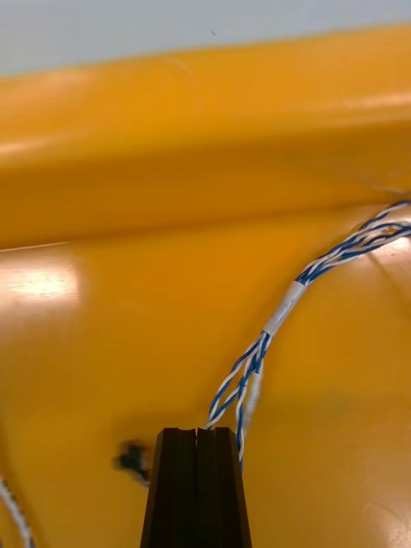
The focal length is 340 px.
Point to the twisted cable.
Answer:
[282, 308]

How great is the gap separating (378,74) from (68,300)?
10.8 cm

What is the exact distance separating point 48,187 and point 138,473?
104 mm

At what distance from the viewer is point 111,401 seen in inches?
4.71

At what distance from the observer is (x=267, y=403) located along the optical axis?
118 mm

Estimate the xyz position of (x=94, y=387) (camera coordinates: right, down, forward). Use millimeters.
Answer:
(-37, 40, 120)

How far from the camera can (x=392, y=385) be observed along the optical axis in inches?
4.62

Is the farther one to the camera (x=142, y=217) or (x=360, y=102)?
(x=142, y=217)

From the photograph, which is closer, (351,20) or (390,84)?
(390,84)

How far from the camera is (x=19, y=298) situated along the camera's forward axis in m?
0.120

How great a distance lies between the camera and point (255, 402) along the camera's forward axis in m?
0.118

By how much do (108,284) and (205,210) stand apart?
0.045m

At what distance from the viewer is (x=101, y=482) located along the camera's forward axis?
0.395 ft

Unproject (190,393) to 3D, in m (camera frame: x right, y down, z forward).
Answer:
(-0.003, 0.042, 0.119)

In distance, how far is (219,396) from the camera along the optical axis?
0.119 m

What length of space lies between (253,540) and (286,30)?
18.3cm

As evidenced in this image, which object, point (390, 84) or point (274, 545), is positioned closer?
point (390, 84)

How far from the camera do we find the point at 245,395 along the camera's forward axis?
0.388 ft
